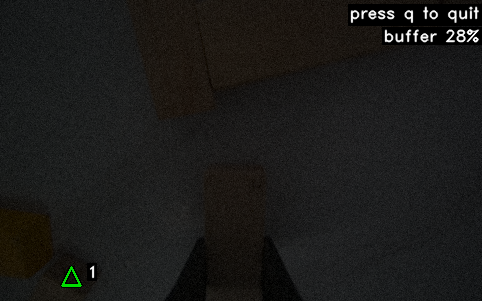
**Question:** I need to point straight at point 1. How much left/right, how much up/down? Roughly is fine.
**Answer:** The gripper is lined up with point 1 once it moves 9 cm to the left and 1 cm down.

